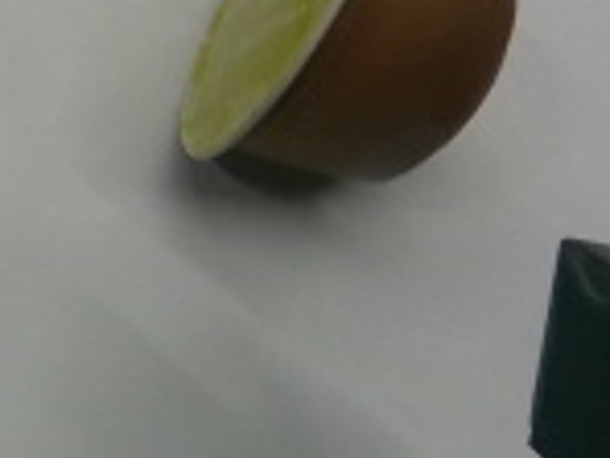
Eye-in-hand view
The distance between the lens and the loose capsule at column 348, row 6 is 4.6 inches.
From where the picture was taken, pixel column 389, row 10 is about 4.8 inches away.
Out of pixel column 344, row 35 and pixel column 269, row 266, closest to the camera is pixel column 344, row 35.
